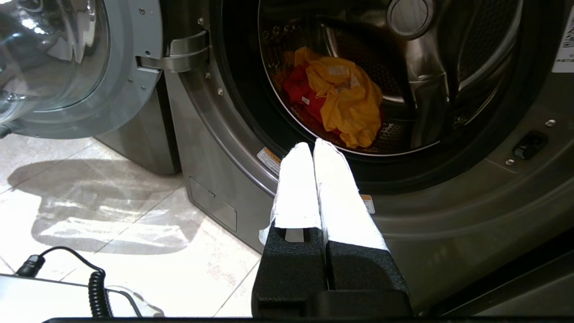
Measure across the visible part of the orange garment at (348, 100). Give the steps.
Physical size: about 24.9 cm
Edge pixels: (328, 56), (369, 145)
Size in the image = sqrt((369 - 328)^2 + (145 - 56)^2) = 98 px
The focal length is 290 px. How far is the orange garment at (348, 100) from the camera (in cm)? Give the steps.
Depth = focal length * physical size / size in the image = 290 * 24.9 / 98 = 73.7 cm
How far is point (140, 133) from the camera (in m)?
0.81
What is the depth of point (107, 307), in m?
0.42
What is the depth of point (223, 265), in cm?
74.9
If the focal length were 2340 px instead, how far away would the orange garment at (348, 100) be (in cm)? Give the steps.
Depth = focal length * physical size / size in the image = 2340 * 24.9 / 98 = 594.6 cm
